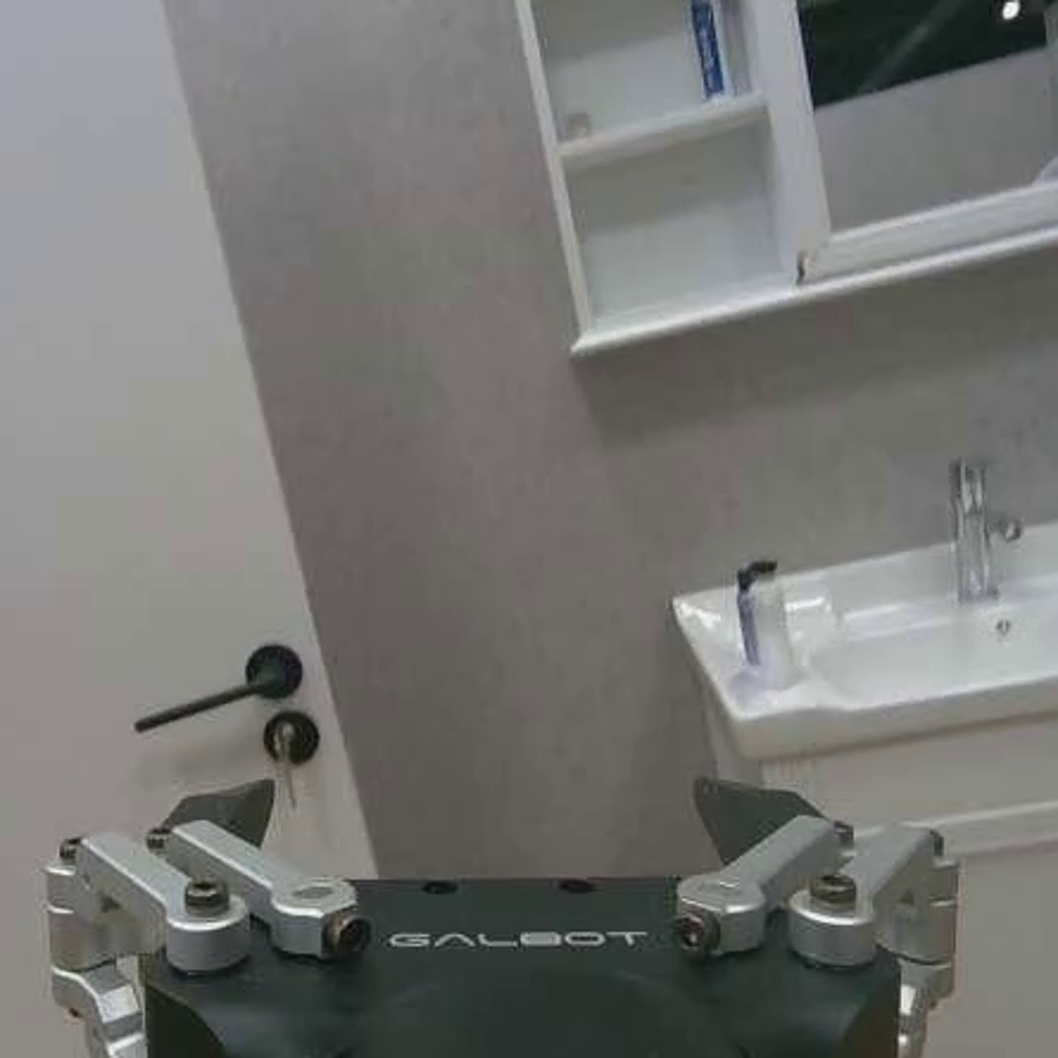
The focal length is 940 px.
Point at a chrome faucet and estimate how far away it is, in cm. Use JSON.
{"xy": [975, 524], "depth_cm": 116.6}
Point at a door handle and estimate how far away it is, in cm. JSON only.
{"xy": [274, 671], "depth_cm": 82.6}
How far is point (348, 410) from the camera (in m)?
1.308
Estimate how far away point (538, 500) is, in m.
1.305
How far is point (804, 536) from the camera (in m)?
1.274
